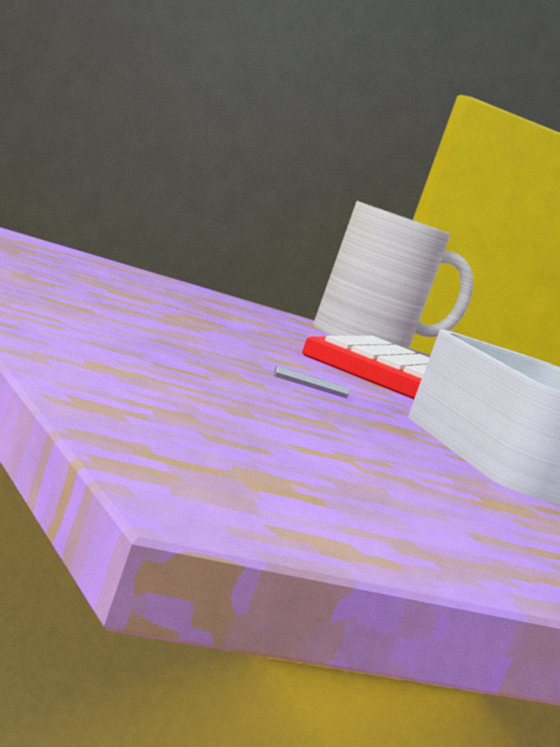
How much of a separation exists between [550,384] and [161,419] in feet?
1.108

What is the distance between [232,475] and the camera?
51.5cm

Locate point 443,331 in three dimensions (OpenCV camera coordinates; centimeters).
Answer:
(9.5, -2.4, 80.0)

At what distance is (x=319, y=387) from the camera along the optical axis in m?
0.789

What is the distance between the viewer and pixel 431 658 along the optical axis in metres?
0.451

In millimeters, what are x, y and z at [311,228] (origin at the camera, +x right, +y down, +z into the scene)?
(102, -463, 4430)

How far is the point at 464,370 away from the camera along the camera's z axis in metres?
0.756

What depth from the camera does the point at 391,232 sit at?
107.3 centimetres

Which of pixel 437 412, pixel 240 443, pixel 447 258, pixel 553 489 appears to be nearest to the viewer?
pixel 240 443

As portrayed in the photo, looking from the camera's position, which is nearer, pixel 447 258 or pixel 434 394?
pixel 434 394

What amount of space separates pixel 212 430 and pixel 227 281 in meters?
3.897

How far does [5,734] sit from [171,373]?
1.729 m

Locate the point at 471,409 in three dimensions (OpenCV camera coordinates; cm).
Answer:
(10.2, 1.9, 73.6)

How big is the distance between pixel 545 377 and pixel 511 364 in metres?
0.023

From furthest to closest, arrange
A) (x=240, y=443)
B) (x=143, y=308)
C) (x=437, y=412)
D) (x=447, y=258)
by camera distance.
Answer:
(x=447, y=258) → (x=143, y=308) → (x=437, y=412) → (x=240, y=443)

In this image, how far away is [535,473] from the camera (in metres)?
0.686

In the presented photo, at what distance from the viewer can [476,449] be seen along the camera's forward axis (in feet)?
2.359

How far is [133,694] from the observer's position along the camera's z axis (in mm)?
2586

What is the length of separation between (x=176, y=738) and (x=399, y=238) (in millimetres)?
1606

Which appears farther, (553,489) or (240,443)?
(553,489)

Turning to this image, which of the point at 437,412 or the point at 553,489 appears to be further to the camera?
the point at 437,412

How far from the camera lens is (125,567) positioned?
0.399 m

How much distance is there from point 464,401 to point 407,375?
14.5cm
